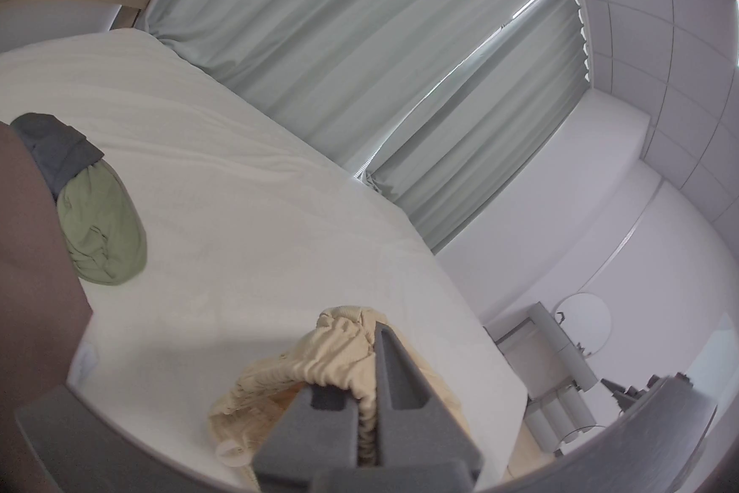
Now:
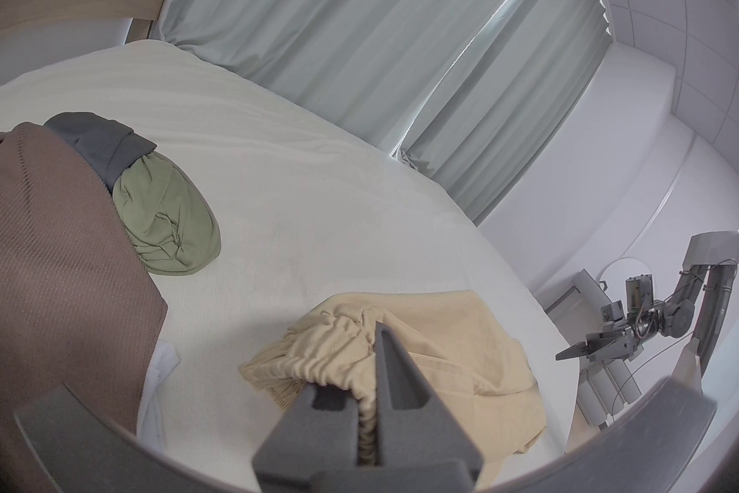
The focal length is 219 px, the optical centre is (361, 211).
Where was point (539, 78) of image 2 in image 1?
[511, 116]
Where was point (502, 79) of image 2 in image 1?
[474, 114]
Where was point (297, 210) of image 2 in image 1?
[231, 230]
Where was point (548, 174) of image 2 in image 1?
[510, 209]
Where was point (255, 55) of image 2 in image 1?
[233, 60]
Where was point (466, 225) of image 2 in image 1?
[421, 253]
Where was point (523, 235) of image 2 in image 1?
[481, 265]
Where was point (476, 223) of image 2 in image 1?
[434, 251]
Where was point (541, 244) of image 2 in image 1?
[498, 275]
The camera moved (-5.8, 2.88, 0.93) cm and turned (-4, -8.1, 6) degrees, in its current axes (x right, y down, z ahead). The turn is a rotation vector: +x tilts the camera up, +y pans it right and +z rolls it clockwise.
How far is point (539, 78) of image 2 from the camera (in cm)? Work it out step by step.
Match in image 1: (511, 116)
Lens distortion: too large to triangulate
Estimated depth ≈ 121.5 cm
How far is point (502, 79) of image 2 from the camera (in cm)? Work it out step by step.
Match in image 1: (474, 114)
Lens distortion: too large to triangulate
Estimated depth ≈ 115.5 cm
